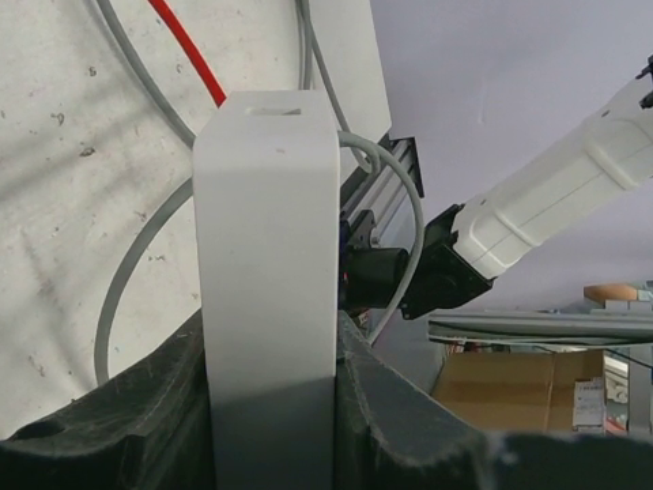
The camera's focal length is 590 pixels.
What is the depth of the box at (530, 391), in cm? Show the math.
True span ≈ 24.4 cm
Edges: (433, 391), (604, 391)
Apparent span = 604 - 433 = 171 px
Distance from the camera = focal length * true span / apparent span = 590 * 24.4 / 171 = 84.2 cm
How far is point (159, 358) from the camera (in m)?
0.105
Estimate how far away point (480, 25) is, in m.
0.723
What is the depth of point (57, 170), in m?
0.299
